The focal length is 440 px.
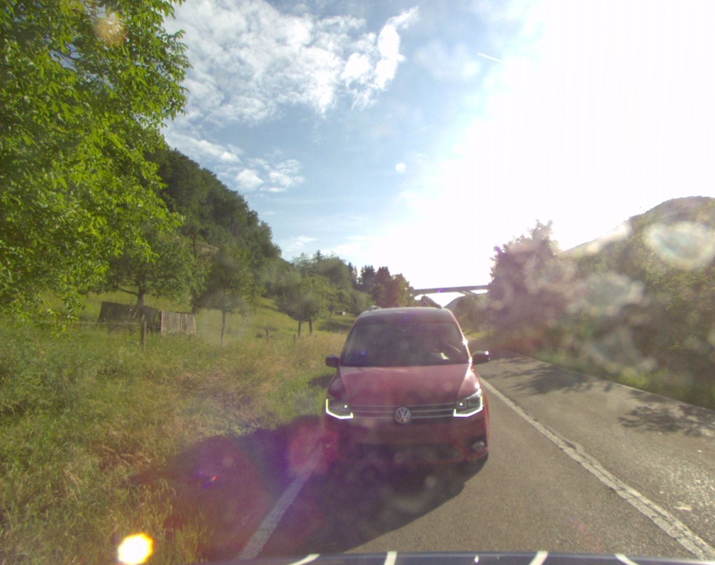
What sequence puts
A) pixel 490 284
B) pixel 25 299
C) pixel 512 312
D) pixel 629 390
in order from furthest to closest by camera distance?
pixel 490 284
pixel 512 312
pixel 629 390
pixel 25 299

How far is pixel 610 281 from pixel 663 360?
3.28 m

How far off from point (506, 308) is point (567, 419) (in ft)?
81.9

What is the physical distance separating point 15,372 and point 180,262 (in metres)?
11.1

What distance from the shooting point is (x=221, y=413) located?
737cm

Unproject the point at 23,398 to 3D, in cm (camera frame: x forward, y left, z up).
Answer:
(615, 439, -156)

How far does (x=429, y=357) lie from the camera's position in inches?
237

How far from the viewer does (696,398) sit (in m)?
7.70

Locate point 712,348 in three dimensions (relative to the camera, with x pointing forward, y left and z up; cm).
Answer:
(1000, -865, -159)

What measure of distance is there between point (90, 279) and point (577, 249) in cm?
3076

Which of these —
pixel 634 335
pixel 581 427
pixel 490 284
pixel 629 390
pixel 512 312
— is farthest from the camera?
pixel 490 284

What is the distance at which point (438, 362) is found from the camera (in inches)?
243

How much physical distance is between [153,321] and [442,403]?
14034 millimetres

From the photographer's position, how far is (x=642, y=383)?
9512 mm

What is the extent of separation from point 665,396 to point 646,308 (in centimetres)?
750

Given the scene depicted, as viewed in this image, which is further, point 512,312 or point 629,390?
point 512,312

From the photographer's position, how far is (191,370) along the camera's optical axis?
9991mm

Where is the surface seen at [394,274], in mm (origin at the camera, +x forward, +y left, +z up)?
(67725, -5875, 966)

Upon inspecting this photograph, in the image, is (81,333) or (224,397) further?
(81,333)

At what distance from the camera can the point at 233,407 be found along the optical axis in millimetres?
8116

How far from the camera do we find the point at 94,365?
8.57 meters

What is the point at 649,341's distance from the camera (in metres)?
13.6

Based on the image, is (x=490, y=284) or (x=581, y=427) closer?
(x=581, y=427)
